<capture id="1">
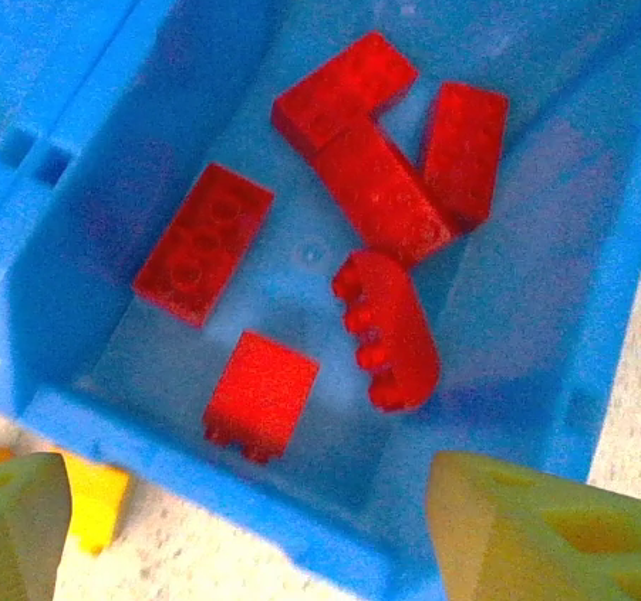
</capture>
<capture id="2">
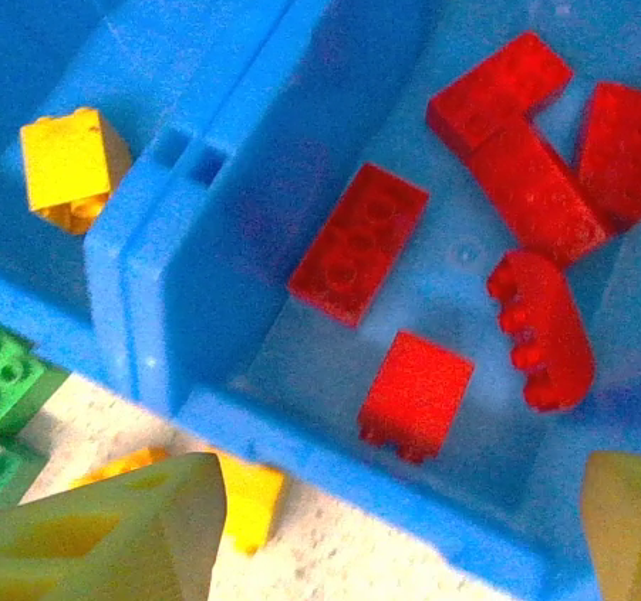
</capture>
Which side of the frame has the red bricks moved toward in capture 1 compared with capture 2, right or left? left
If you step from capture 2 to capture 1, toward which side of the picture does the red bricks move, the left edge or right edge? left edge
